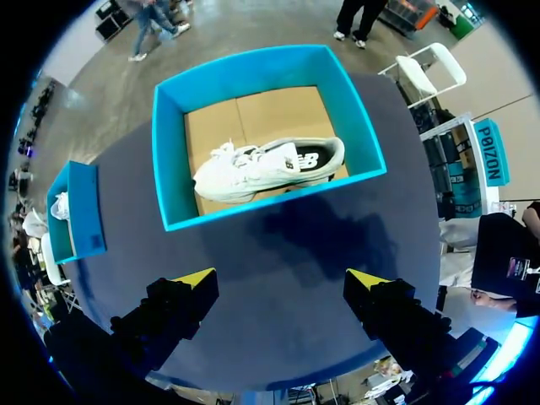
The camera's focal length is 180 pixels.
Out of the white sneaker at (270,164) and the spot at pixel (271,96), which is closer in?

The white sneaker at (270,164).

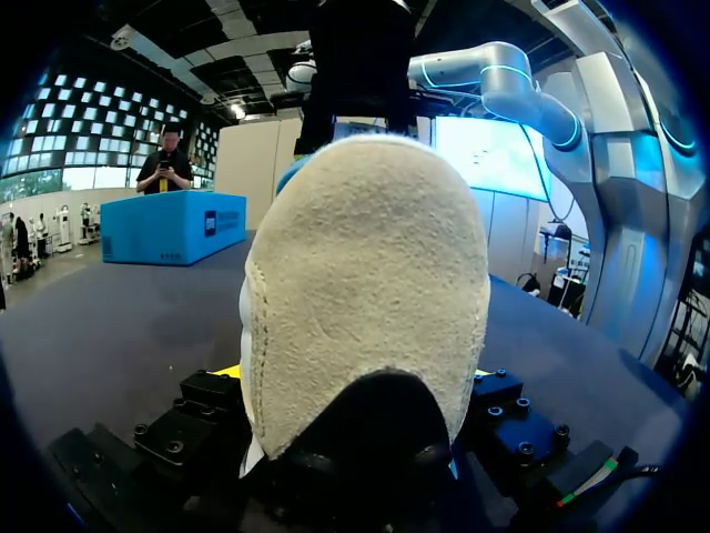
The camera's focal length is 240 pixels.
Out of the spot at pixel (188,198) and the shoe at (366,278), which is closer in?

The shoe at (366,278).

